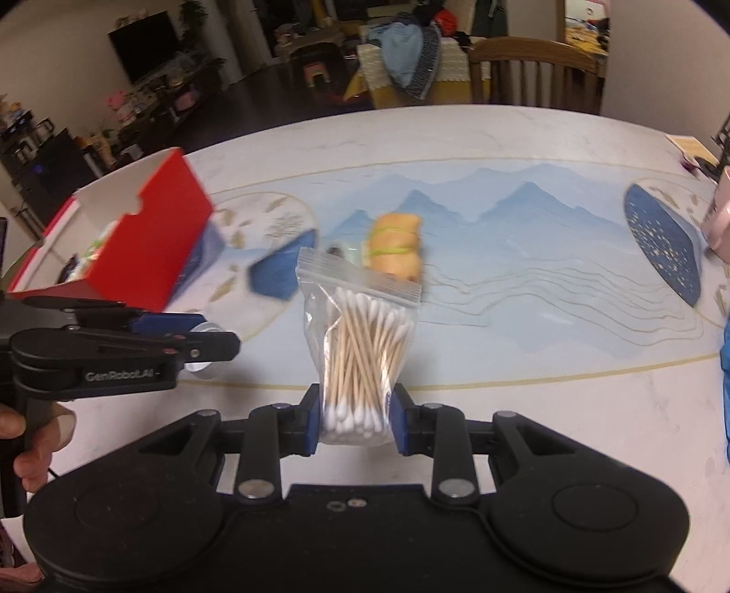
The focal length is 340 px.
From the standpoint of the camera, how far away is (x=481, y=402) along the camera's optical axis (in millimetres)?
221

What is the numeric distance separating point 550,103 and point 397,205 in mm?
983

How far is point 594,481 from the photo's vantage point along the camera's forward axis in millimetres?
49

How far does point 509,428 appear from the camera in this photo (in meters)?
0.082

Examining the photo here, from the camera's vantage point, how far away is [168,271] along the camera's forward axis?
0.343m

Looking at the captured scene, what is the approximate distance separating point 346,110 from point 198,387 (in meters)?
2.438

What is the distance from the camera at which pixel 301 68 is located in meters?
2.703

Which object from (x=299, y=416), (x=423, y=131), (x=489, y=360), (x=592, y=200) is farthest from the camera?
(x=423, y=131)

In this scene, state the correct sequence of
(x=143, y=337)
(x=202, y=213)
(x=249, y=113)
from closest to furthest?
(x=143, y=337)
(x=202, y=213)
(x=249, y=113)

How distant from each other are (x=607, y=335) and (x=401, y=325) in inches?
7.71

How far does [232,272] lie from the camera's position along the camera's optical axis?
34.5 centimetres

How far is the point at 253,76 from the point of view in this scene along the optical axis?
11.827 feet

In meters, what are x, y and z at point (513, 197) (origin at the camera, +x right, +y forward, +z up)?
(0.168, 0.327, 0.124)

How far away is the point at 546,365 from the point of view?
224 mm

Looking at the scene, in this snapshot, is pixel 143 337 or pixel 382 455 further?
pixel 382 455

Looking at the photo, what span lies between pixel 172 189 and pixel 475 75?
0.891 metres

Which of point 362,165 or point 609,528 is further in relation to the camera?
point 362,165

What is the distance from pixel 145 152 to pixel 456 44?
258.1 centimetres

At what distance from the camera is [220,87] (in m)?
3.381

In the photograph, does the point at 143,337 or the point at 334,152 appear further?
the point at 334,152

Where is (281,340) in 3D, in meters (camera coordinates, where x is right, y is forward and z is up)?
(-0.065, 0.283, -0.024)

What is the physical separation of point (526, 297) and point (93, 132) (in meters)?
3.323

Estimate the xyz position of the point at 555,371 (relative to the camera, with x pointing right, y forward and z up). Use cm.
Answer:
(14.6, 21.9, -4.4)
